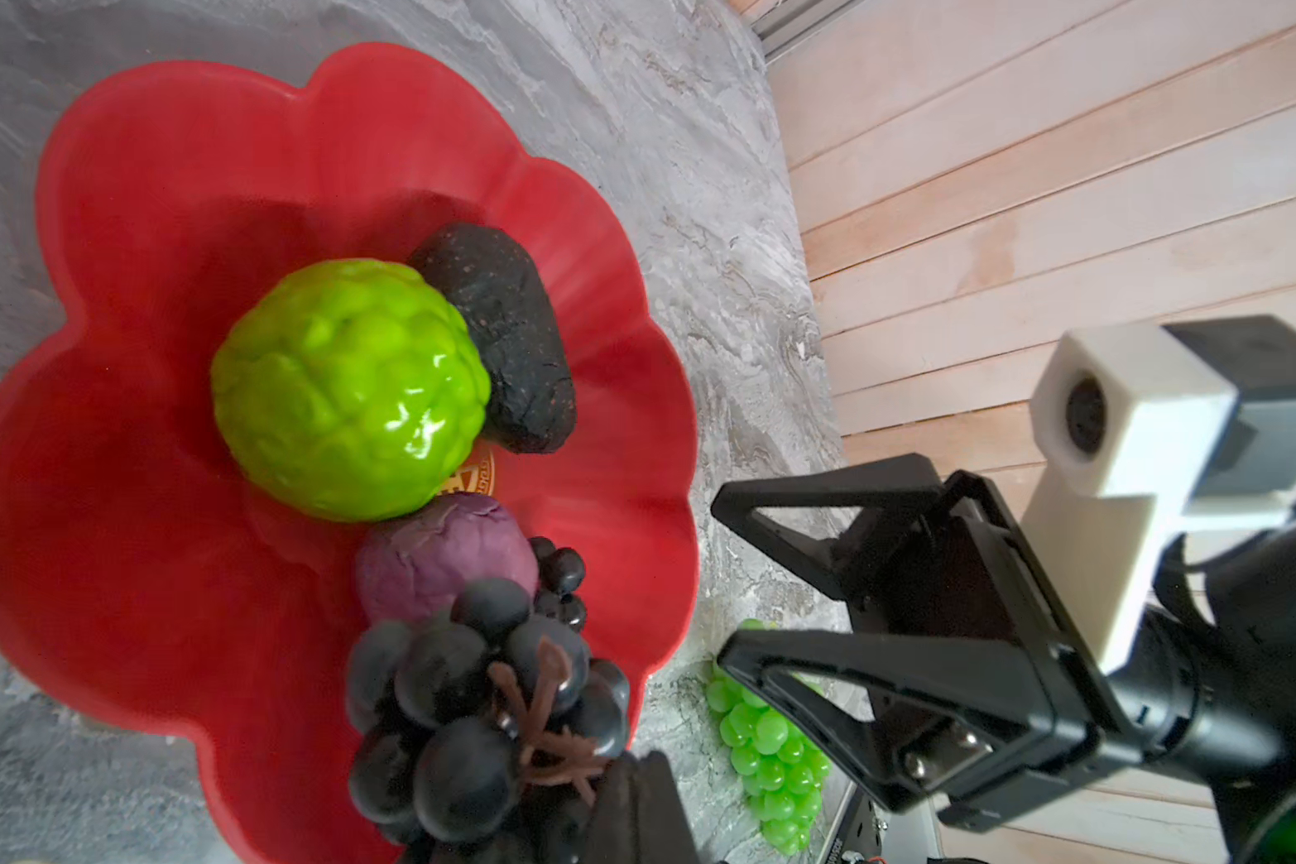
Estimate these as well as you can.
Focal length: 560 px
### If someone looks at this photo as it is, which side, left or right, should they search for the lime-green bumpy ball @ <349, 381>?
Left

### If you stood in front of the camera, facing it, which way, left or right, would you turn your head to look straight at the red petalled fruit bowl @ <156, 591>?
Right

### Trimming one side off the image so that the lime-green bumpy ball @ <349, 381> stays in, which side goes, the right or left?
Right

